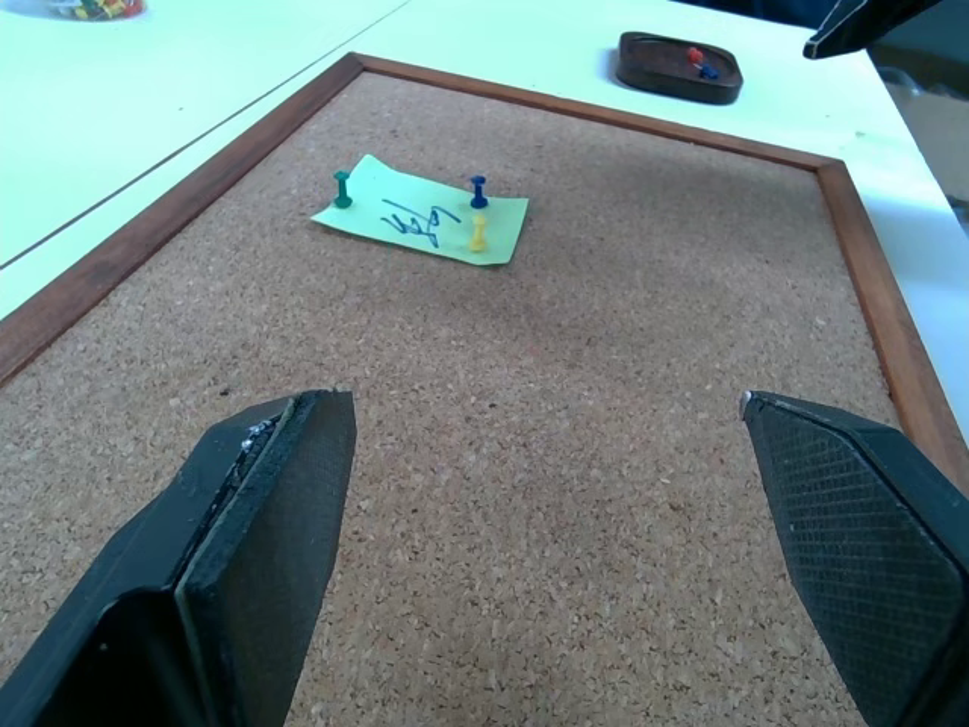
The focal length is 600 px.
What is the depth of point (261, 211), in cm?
23.9
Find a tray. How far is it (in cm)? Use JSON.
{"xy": [680, 68], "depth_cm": 42.1}
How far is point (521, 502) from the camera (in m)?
0.16
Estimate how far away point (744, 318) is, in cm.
22.7
